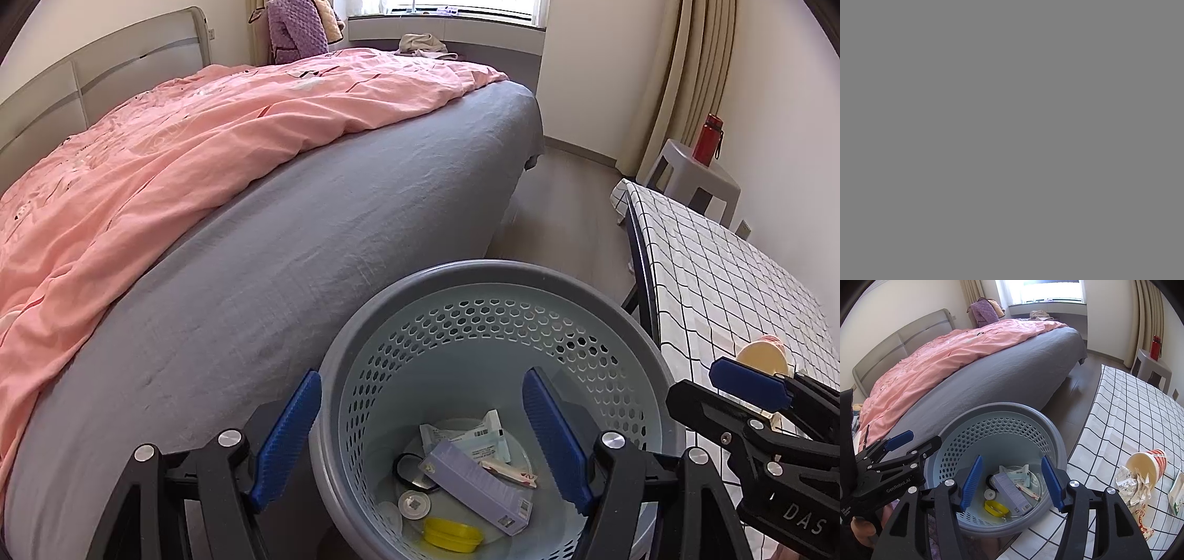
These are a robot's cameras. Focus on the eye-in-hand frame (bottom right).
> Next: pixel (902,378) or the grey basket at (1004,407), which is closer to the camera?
grey basket at (1004,407)
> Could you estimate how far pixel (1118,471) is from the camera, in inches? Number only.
6.4
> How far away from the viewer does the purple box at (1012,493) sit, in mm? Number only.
353
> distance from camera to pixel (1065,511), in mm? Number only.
62
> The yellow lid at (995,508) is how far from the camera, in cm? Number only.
33.6
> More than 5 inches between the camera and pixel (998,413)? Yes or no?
yes
